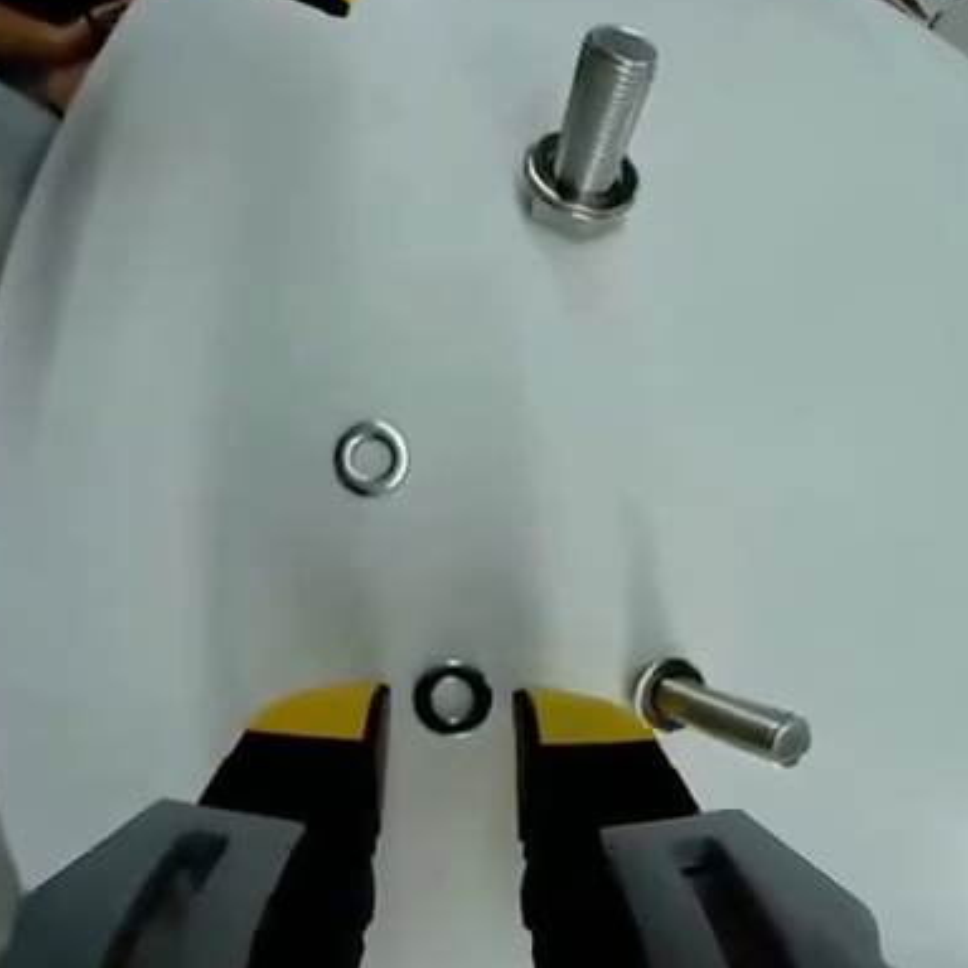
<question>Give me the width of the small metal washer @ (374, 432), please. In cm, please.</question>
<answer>It's about 1.9 cm across.</answer>
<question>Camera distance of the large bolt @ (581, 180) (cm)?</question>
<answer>I'd estimate 13.6 cm.</answer>
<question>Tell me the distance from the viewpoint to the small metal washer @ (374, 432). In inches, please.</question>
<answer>Around 5.5 in.</answer>
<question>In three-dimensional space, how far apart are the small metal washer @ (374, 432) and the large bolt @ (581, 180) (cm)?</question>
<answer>9.4 cm or so.</answer>
